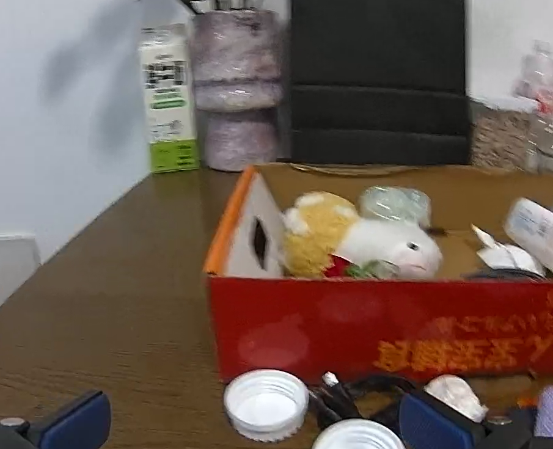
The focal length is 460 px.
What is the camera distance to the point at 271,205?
16.87 inches

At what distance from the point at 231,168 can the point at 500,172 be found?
0.395 meters

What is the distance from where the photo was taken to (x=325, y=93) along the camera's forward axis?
0.623 metres

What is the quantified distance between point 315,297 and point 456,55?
503 millimetres

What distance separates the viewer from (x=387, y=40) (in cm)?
58.6

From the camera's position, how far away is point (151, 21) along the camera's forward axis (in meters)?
0.716

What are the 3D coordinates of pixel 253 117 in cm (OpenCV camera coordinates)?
(-3.3, -15.7, 65.5)

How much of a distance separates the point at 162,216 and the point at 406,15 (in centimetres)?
42.3

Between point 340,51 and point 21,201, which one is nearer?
point 340,51

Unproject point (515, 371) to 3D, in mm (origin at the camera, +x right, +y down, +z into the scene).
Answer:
(143, 82, 234)

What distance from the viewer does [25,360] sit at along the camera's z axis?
0.272m

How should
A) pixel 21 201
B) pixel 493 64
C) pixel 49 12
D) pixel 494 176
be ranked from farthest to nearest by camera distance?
pixel 21 201, pixel 49 12, pixel 493 64, pixel 494 176

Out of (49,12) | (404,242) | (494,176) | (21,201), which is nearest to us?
(404,242)

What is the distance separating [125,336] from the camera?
29.9cm

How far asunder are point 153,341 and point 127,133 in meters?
0.592

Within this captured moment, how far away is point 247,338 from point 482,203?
1.005ft

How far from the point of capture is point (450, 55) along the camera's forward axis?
574 millimetres

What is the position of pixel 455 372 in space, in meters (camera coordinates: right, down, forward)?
(0.103, 0.081, 0.235)

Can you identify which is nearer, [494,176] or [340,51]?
[494,176]

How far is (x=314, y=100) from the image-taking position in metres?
0.629

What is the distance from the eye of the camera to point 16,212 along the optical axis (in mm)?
890

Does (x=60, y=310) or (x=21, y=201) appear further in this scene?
(x=21, y=201)

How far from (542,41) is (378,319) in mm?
656
